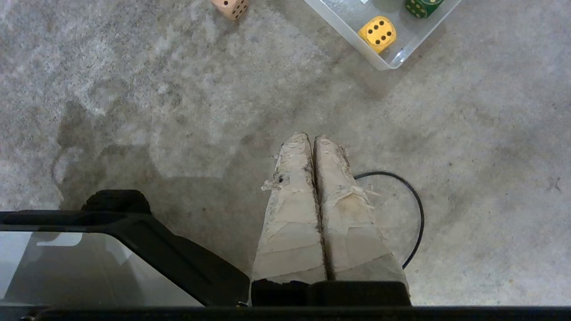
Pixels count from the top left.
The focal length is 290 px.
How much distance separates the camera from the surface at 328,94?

53.6 cm

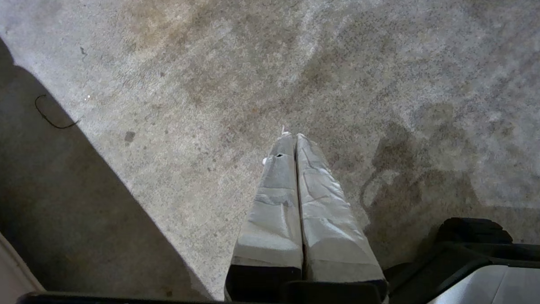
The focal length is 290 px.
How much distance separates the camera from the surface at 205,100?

56.6 cm

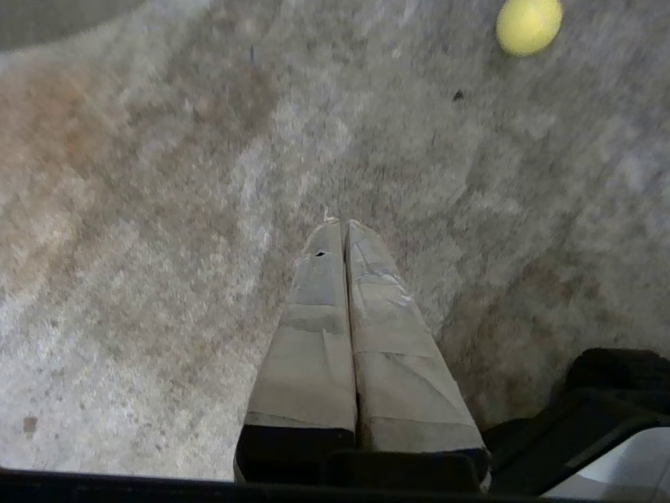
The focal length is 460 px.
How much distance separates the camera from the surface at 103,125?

53.9 cm

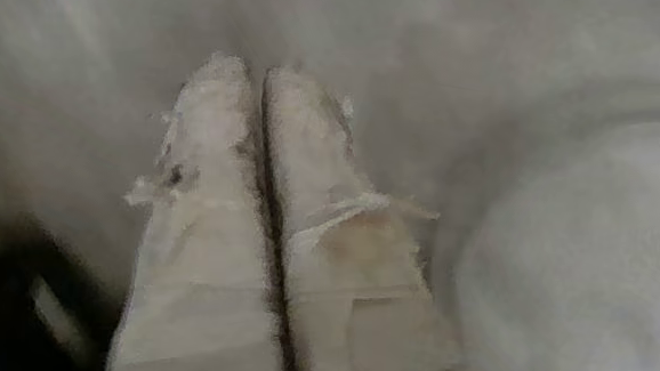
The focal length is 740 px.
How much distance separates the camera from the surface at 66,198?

51.8 cm

